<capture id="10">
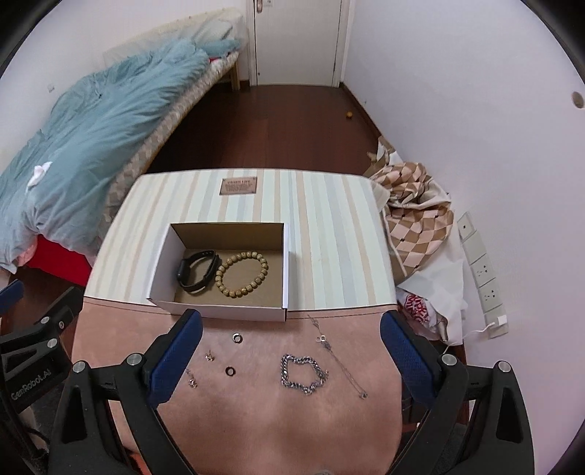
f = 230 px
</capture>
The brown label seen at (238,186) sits 17.2 inches from the camera.
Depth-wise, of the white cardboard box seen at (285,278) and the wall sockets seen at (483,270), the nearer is the white cardboard box.
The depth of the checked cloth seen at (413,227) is 27.7 inches.
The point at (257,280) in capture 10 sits 12.9 inches from the camera.
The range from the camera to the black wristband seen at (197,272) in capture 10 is 13.2 inches.
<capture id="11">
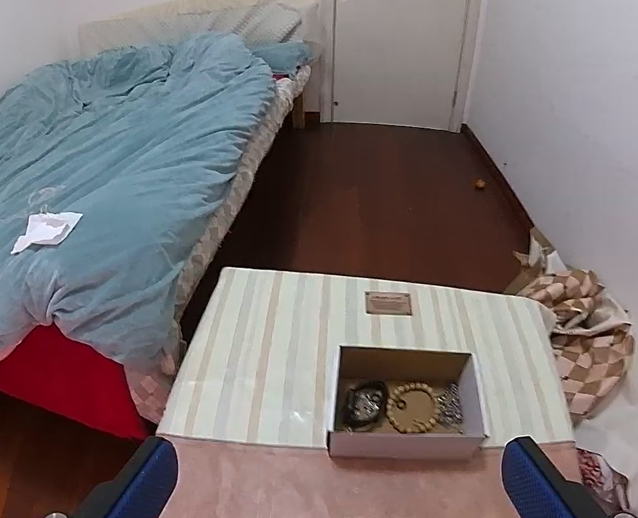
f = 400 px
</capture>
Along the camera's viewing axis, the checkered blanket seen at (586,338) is 32.7 inches out.
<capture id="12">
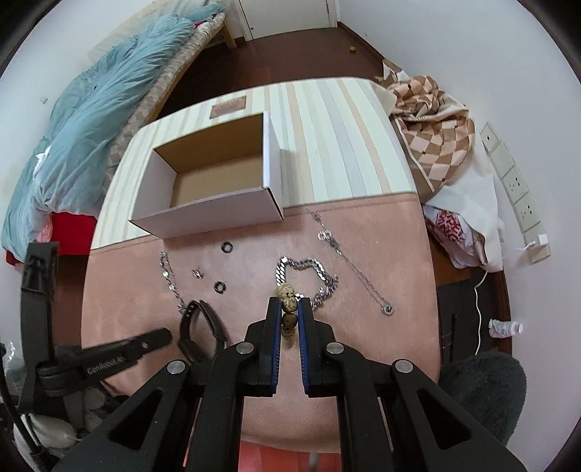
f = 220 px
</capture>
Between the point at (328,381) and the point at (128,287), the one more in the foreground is the point at (328,381).
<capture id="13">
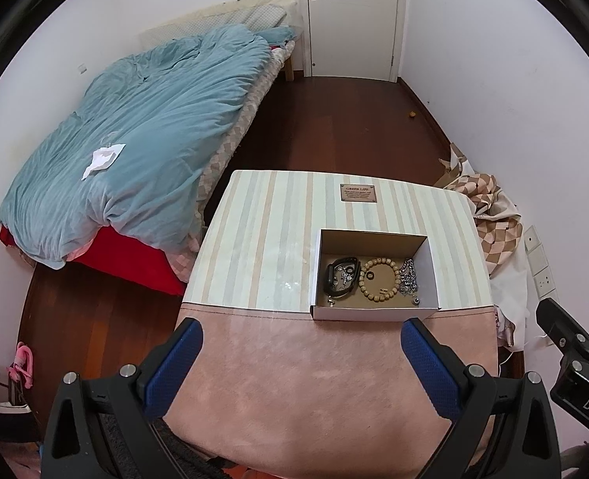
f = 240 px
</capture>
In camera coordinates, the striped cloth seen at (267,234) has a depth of 17.5 inches.
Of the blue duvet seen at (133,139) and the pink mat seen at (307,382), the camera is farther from the blue duvet.
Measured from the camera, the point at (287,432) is 10.2 inches away.
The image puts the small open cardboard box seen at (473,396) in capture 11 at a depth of 17.0 inches.
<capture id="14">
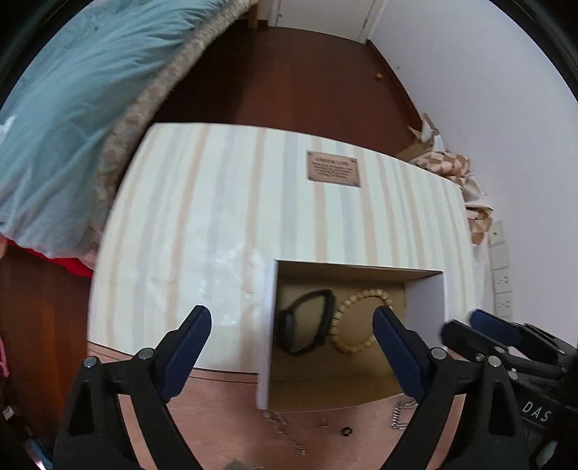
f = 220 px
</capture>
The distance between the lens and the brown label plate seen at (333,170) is 11.2 inches.
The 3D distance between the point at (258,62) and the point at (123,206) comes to 53.0 inches.
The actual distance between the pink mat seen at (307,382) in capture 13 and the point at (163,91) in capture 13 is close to 38.8 inches.
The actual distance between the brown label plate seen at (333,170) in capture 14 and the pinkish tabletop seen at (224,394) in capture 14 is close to 12.0 inches.
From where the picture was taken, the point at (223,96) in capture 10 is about 68.1 inches away.
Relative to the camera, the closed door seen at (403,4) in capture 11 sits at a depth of 77.7 inches.
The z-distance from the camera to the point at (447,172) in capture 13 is 34.1 inches.
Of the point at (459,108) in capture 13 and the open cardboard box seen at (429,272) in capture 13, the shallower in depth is the open cardboard box seen at (429,272) in capture 13.
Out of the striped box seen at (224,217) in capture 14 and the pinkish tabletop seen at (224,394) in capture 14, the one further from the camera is the striped box.
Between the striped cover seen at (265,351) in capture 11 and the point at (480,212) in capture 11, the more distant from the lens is the point at (480,212) in capture 11.
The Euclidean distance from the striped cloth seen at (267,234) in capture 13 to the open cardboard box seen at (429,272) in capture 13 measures 11.3 inches.
